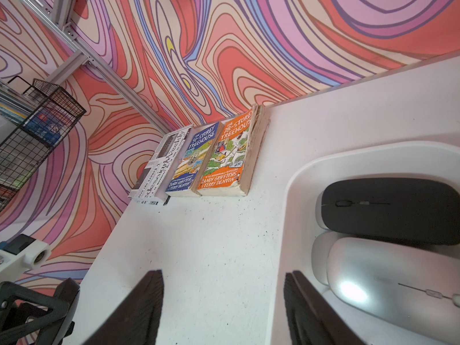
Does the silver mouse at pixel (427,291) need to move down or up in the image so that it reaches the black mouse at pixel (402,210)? up
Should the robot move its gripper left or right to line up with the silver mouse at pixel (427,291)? right
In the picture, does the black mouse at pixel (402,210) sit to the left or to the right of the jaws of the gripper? right
